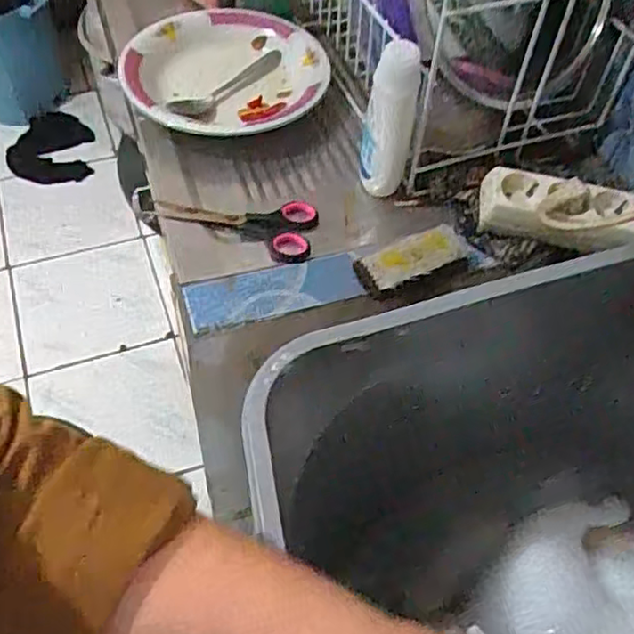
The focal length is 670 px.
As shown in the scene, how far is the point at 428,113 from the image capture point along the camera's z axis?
1.925ft

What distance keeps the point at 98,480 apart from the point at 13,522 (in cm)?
3.3

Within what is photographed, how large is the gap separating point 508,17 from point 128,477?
0.52m

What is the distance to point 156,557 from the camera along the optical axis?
0.25 meters

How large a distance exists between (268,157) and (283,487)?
1.181 ft

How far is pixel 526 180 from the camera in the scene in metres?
0.60

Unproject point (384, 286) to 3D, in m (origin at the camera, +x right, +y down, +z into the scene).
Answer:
(0.056, -0.026, 0.557)

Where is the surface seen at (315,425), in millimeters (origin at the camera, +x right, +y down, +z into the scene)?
(-1, 72, 444)

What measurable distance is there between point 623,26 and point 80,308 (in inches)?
49.43

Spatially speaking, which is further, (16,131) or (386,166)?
(16,131)

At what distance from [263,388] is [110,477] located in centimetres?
14.7

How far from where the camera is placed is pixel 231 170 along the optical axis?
26.97 inches

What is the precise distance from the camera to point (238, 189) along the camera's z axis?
703mm

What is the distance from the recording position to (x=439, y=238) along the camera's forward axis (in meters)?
0.58

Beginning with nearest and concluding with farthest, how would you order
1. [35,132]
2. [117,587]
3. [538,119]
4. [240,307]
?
1. [117,587]
2. [240,307]
3. [538,119]
4. [35,132]

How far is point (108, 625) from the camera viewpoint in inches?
9.84

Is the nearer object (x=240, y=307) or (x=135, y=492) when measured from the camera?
(x=135, y=492)

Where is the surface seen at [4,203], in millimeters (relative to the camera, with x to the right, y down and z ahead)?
(-788, -286, 1681)

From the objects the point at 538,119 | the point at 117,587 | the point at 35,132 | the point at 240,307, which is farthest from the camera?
the point at 35,132

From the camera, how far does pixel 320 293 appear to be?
0.57 meters

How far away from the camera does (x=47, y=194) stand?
1.68 metres

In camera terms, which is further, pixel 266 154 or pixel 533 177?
pixel 266 154

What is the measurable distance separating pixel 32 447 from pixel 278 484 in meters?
0.21
